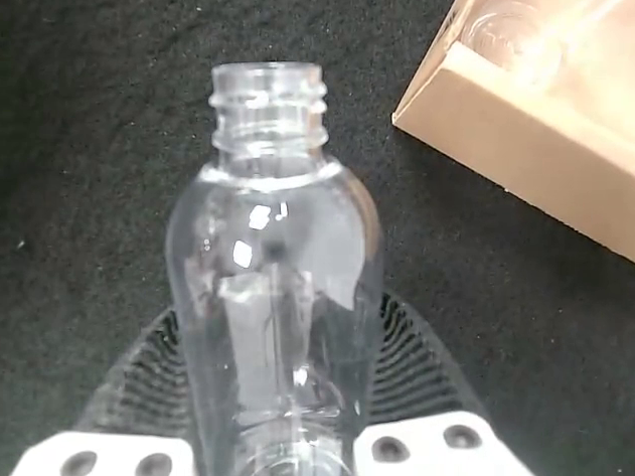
Q1. i need the depth for pixel (558,236)
(Unit: cm)
A1. ~18.4 cm

Q2. Find the depth of pixel (630,93). (Unit: cm)
A2. ~18.6 cm

Q3. Determine whether pixel (574,274) is positioned at a distance of less than 40 cm from the camera.
A3. yes

Q4. What is the depth value of pixel (36,217)? (Unit: cm)
A4. ~16.0 cm

